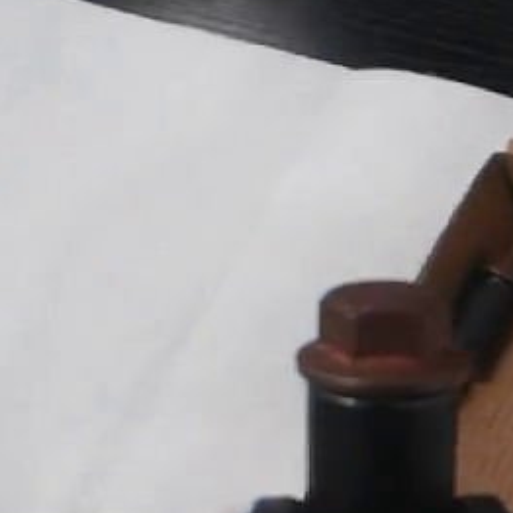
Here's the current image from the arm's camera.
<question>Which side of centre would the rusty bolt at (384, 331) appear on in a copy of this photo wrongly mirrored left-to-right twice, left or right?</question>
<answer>Right.</answer>
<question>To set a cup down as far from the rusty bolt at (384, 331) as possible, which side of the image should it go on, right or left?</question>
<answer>Left.</answer>
